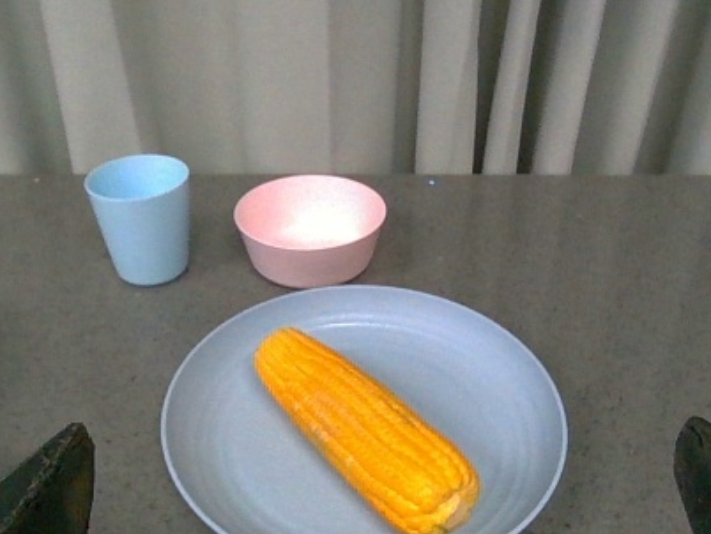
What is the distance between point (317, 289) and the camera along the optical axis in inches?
18.93

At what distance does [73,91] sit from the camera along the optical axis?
2.137 ft

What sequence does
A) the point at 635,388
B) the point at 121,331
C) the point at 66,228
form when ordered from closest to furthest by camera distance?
the point at 635,388
the point at 121,331
the point at 66,228

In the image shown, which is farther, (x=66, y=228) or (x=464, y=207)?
(x=464, y=207)

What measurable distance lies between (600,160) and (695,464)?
67.4 centimetres

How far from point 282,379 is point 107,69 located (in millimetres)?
391

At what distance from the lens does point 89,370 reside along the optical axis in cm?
45.5

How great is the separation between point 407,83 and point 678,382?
374mm

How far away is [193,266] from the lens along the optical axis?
0.565 m

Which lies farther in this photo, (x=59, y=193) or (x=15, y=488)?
(x=59, y=193)

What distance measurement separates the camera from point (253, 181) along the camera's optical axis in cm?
69.9

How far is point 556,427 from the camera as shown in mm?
385

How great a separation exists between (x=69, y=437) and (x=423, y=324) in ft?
1.277

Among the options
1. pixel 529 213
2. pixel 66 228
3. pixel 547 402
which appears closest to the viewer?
pixel 547 402

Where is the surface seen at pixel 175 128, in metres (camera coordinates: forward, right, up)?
(0.705, -0.181, 0.140)

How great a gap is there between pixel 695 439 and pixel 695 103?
0.689 meters

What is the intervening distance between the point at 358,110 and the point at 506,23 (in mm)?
154

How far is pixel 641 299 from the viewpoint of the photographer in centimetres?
53.5

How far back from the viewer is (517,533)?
0.325 metres

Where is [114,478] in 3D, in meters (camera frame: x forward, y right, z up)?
(0.380, -0.133, -0.117)

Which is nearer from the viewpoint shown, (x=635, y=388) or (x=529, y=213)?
(x=635, y=388)

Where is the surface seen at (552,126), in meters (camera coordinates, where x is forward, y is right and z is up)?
(0.686, 0.188, 0.135)

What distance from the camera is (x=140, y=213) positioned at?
0.493 m
